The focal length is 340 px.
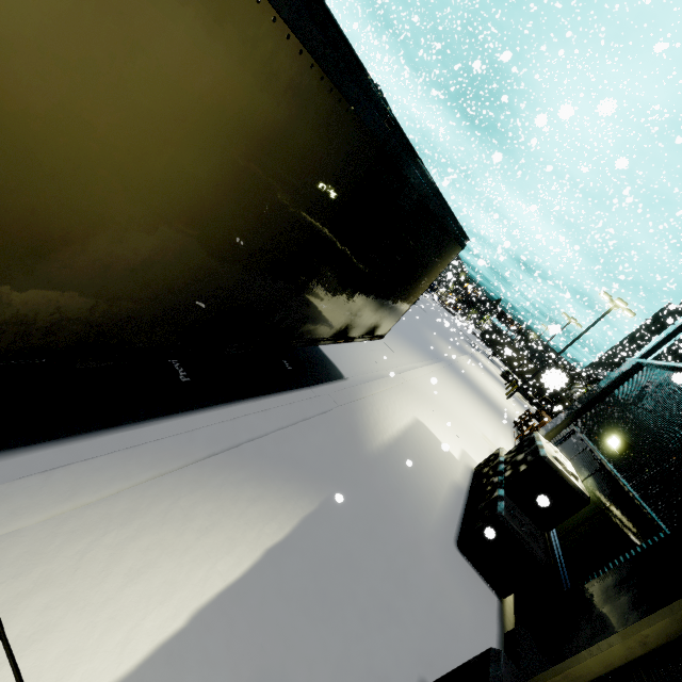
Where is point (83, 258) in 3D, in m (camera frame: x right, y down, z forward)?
(-1.52, -0.49, 2.01)

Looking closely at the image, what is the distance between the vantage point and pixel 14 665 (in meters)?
1.84

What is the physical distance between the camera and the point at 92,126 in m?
1.59

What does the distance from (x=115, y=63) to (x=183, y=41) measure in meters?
0.33

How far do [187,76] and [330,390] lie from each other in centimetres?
619

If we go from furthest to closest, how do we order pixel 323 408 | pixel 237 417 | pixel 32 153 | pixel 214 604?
1. pixel 323 408
2. pixel 237 417
3. pixel 214 604
4. pixel 32 153

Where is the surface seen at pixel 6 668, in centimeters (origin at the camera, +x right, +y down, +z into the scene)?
(-176, 173, 180)

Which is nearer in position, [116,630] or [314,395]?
[116,630]

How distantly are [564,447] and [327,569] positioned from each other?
8884 millimetres

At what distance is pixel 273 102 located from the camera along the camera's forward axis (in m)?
2.10

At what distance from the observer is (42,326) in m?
2.15

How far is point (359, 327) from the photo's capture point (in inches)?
251

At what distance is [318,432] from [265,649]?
9.69ft

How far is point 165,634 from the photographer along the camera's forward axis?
2.32 m

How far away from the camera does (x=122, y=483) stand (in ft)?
9.35

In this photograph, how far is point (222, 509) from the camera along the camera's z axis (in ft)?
10.8

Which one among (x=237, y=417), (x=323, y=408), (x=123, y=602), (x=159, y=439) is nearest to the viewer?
(x=123, y=602)

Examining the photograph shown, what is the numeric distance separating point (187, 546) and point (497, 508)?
4.82 meters

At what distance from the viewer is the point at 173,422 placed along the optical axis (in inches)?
155

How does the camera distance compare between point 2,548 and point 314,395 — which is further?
point 314,395

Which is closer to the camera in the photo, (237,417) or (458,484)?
(237,417)

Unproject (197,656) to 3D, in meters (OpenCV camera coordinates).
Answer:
(-0.99, 2.18, 2.35)

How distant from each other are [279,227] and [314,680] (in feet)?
12.2
